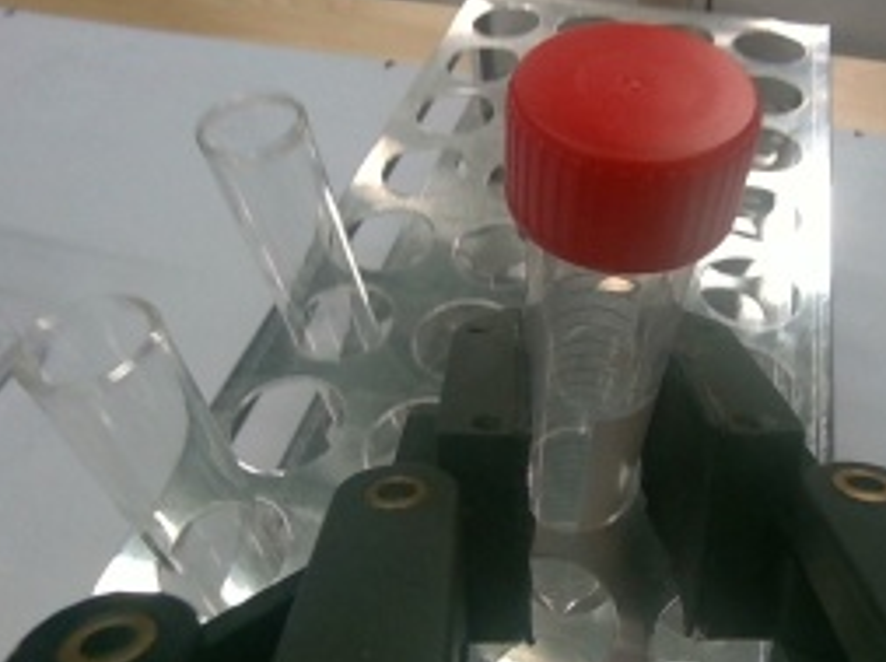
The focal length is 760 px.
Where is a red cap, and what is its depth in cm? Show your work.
Position in the image: (632, 103)
Opposite edges: (506, 148), (751, 148)
Size in the image = 751 - 506 = 245 px
Actual size ≈ 1.9 cm
Depth = focal length * actual size / size in the image = 760 * 1.9 / 245 = 5.9 cm
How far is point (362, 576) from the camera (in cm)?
6.1
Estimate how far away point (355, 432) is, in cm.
12.2
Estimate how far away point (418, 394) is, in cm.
12.7
